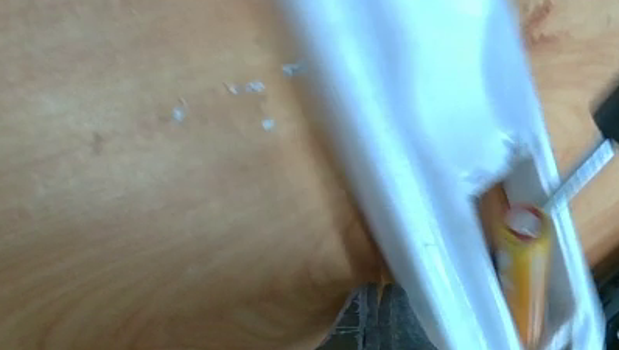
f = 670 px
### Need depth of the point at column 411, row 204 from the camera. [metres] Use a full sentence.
The distance between the lens and the point at column 411, row 204 is 0.135 metres.

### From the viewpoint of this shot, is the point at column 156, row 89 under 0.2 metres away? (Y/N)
Y

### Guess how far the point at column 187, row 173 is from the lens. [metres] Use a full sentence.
The point at column 187, row 173 lies at roughly 0.123 metres from the camera.

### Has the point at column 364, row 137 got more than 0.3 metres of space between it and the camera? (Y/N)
N

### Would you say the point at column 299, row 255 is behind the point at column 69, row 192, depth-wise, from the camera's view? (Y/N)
Y

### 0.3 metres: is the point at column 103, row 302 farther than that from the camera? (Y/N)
N

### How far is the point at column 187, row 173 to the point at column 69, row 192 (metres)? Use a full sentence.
The real-world distance between the point at column 187, row 173 and the point at column 69, row 192 is approximately 0.020 metres.

